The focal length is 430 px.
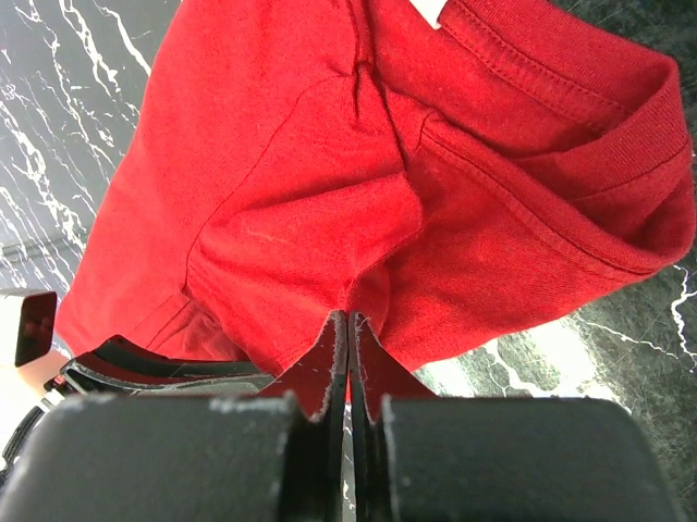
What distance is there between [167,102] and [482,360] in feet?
0.746

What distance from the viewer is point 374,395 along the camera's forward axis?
0.078 meters

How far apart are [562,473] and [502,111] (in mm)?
154

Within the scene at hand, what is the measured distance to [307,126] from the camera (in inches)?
8.04

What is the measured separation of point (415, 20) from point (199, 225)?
17.8cm

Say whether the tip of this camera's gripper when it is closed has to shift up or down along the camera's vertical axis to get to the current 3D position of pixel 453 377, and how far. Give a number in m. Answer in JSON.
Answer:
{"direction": "down", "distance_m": 0.040}

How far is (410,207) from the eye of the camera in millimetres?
185

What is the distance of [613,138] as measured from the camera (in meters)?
0.134

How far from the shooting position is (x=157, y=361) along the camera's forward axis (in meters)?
0.291

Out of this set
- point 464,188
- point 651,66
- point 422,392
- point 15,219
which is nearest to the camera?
point 422,392

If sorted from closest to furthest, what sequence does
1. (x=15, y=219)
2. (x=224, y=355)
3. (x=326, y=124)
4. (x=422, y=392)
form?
(x=422, y=392) < (x=326, y=124) < (x=224, y=355) < (x=15, y=219)

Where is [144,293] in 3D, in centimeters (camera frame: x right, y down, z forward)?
(-18.1, 2.4, 36.9)

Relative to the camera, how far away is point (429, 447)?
0.032 m

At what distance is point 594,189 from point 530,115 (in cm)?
3.5

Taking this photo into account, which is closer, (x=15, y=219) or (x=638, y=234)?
(x=638, y=234)

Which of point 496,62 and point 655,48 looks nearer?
point 655,48

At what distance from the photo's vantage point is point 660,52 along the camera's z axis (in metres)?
0.133

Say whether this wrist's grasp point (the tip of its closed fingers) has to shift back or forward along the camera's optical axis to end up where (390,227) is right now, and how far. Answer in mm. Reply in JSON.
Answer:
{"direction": "forward", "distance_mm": 45}

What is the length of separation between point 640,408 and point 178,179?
27.4cm

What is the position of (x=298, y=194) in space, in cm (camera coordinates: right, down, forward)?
(-2.8, -3.7, 22.3)

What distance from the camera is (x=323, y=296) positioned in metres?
0.235

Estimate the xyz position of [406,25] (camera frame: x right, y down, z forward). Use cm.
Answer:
(2.1, -9.6, 16.9)

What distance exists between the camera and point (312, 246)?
0.223 m

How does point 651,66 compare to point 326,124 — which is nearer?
point 651,66

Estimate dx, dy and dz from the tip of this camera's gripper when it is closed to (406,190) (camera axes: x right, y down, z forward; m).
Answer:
(0.025, -0.051, 0.033)

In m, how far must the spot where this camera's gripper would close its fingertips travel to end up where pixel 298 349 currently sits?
0.132

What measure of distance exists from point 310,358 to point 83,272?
437 mm
